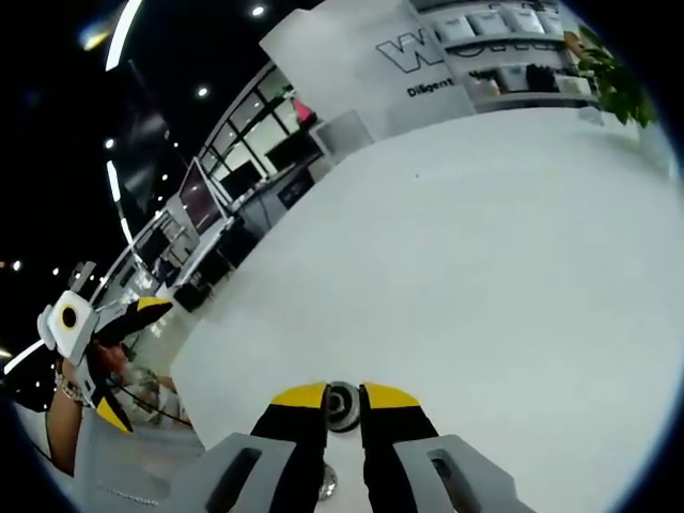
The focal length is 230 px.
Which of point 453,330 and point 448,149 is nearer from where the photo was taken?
point 453,330

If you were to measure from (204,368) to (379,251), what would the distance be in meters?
0.364

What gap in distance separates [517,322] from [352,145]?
5.966 feet

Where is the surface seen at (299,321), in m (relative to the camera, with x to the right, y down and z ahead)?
(-0.059, 0.063, 0.288)

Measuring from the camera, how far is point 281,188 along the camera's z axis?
6.685ft

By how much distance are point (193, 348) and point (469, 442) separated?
524mm

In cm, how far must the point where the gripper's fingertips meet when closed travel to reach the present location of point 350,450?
7.7

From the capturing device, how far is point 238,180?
2411 millimetres

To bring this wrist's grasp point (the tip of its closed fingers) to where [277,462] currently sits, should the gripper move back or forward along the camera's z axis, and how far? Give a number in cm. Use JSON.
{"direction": "back", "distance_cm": 8.4}

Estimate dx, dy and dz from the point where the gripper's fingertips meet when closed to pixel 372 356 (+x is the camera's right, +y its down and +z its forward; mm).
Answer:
(21, 14, 69)

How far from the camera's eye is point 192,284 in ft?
10.644

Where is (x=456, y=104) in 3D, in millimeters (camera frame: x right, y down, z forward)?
(543, -818, 764)

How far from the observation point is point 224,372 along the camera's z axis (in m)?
0.289

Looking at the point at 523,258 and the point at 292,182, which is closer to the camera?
the point at 523,258

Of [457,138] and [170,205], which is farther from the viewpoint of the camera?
[170,205]

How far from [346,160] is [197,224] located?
2.341 feet

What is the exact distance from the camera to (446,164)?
410mm

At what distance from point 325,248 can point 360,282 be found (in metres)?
0.142

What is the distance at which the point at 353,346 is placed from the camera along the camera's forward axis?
214 millimetres

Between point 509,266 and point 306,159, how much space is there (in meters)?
2.432

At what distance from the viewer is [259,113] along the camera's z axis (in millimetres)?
2846

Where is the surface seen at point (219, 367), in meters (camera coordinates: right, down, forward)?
(-0.204, 0.154, 0.305)

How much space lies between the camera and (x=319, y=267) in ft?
1.183

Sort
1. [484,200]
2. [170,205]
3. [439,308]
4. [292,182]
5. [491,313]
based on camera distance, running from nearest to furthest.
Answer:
[491,313]
[439,308]
[484,200]
[292,182]
[170,205]

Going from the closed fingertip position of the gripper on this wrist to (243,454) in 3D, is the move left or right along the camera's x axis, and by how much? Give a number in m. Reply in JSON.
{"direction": "left", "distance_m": 0.033}

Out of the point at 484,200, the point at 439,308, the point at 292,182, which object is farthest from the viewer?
the point at 292,182

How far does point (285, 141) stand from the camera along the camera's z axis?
9.379 feet
